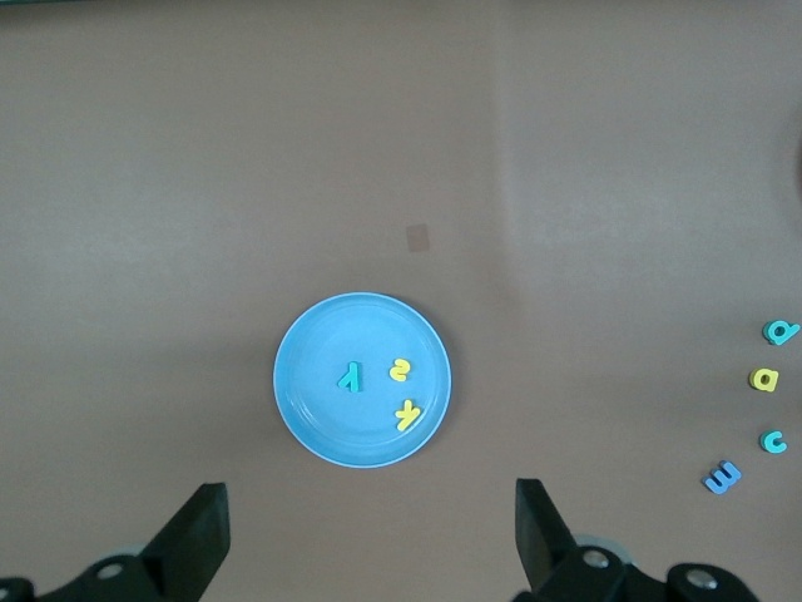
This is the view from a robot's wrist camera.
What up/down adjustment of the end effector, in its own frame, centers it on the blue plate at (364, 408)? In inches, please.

Move 3.5 inches down.

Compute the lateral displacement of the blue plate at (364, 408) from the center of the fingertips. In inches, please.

Maybe 1.5 inches left.

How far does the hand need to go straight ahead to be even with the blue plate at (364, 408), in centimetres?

Roughly 39.0 centimetres ahead of the tips.

